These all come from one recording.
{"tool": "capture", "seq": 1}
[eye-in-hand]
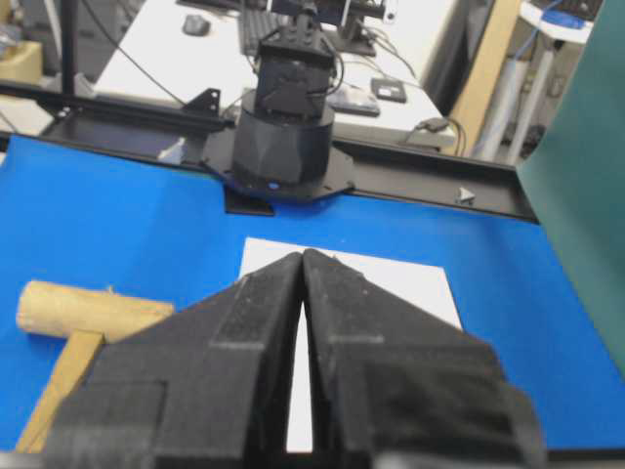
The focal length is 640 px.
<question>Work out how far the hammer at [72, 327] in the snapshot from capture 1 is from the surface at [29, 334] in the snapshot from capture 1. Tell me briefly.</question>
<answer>About 0.037 meters apart.</answer>
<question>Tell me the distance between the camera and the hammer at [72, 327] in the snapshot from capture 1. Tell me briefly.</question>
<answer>I'd estimate 0.504 meters.</answer>
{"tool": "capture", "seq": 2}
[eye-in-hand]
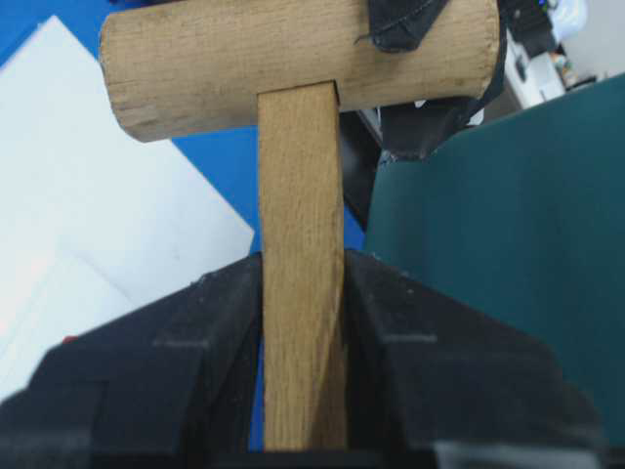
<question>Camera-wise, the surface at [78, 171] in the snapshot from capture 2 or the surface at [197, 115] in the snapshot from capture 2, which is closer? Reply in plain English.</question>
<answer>The surface at [197, 115] in the snapshot from capture 2, I think.</answer>
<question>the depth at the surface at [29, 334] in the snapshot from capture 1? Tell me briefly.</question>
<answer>It's about 0.508 meters away.</answer>
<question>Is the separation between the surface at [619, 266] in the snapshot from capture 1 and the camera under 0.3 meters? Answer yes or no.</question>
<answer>no</answer>
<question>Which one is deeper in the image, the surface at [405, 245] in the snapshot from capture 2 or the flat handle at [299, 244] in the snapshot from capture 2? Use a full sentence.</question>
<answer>The surface at [405, 245] in the snapshot from capture 2 is further away.</answer>
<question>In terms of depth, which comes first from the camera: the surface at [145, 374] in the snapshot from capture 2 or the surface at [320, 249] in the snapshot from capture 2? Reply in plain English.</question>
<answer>The surface at [145, 374] in the snapshot from capture 2, it seems.</answer>
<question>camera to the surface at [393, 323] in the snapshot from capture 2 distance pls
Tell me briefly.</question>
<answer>I'd estimate 0.090 meters.</answer>
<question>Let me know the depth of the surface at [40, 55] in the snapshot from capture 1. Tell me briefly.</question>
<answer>2.587 meters from the camera.</answer>
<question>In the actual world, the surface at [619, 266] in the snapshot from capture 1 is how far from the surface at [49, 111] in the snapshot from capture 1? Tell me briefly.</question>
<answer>About 0.765 meters.</answer>
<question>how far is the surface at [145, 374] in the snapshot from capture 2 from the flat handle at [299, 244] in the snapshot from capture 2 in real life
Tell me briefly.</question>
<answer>I get 0.073 meters.</answer>
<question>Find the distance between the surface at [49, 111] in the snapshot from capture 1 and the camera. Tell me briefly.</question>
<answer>About 0.908 meters from the camera.</answer>
